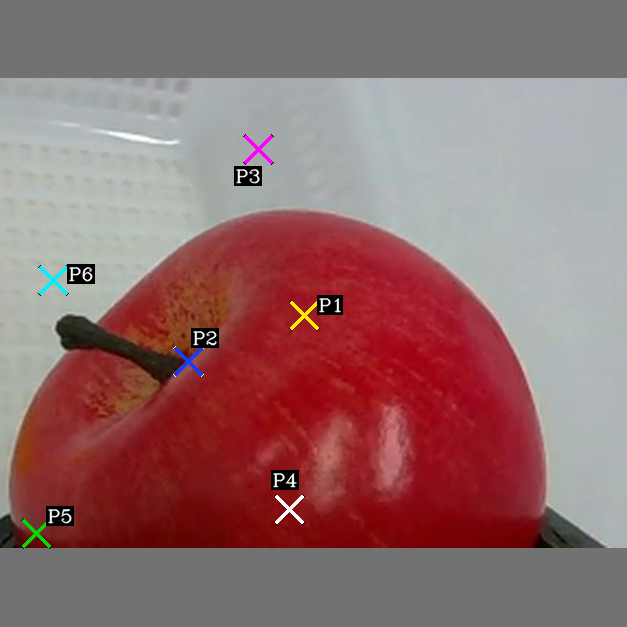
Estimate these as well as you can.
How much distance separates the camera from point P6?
approximately 14.9 inches
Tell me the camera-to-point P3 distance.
approximately 16.5 inches
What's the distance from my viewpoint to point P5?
approximately 4.3 inches
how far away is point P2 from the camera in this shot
approximately 4.2 inches
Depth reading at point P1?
approximately 4.1 inches
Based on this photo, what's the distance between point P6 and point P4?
approximately 12.1 inches
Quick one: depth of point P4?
approximately 3.7 inches
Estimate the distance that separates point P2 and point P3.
approximately 12.6 inches
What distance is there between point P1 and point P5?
approximately 1.8 inches
